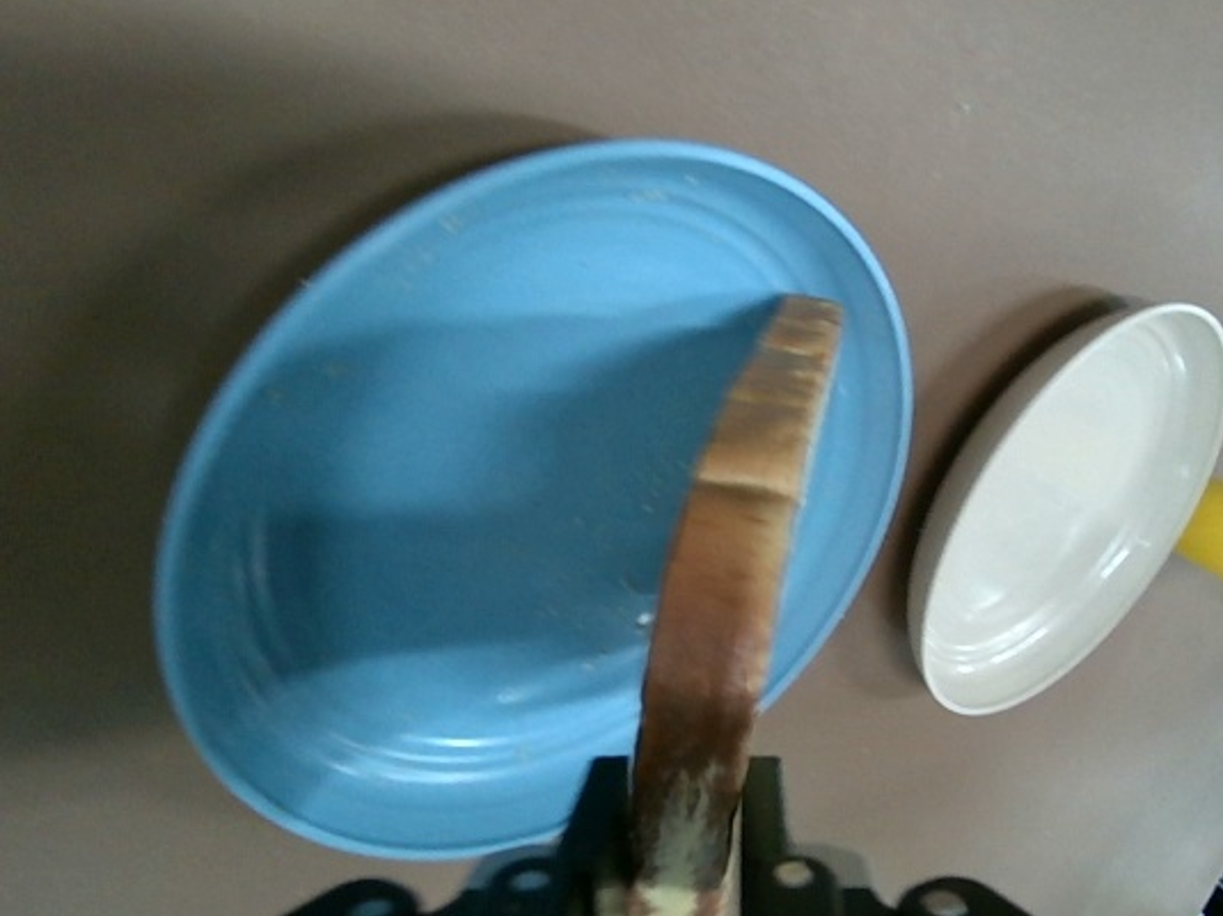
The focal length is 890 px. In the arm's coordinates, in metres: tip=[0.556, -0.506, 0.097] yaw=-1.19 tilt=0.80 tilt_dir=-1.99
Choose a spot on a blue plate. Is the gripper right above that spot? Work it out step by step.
Blue plate: at (436, 479)
Where the gripper would land: (484, 549)
Error right in the image ~ -0.007 m
Error up in the image ~ 0.025 m
Image right, in the arm's axes = (cos(yaw), sin(yaw)) = (cos(-1.19), sin(-1.19)) = (0.372, -0.928)
Image up, in the arm's axes = (-sin(yaw), cos(yaw)) = (0.928, 0.372)
Move = error right * image right + error up * image up = -0.007 * (0.372, -0.928) + 0.025 * (0.928, 0.372) = (0.021, 0.016) m
Goal = tip + move = (0.556, -0.506) + (0.021, 0.016) = (0.577, -0.490) m
Distance to move = sqrt(0.021**2 + 0.016**2) = 0.026 m
Lined up (within 0.02 m)? 0.026 >= 0.02, so no
